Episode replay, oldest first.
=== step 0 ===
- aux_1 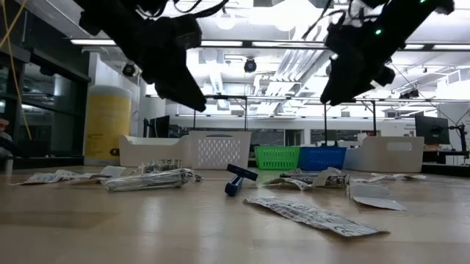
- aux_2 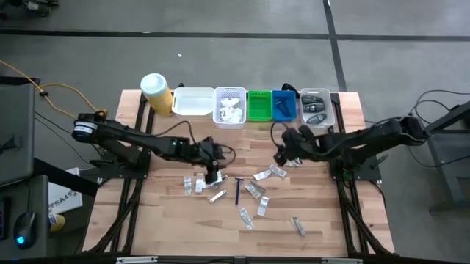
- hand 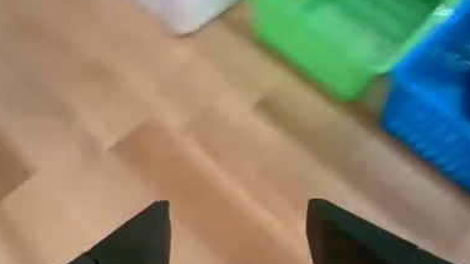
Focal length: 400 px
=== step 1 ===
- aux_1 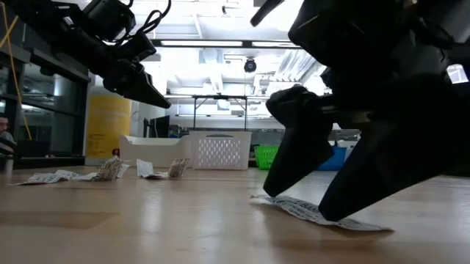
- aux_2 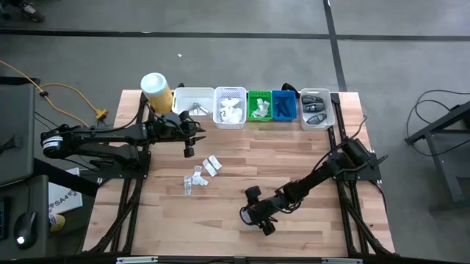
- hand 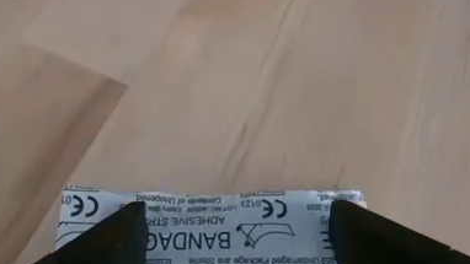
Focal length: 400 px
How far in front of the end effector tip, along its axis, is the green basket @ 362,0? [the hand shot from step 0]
approximately 255 mm
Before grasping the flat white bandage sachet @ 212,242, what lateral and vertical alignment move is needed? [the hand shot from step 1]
left: 9 mm; down: 3 mm
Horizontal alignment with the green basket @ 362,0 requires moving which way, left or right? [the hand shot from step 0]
right
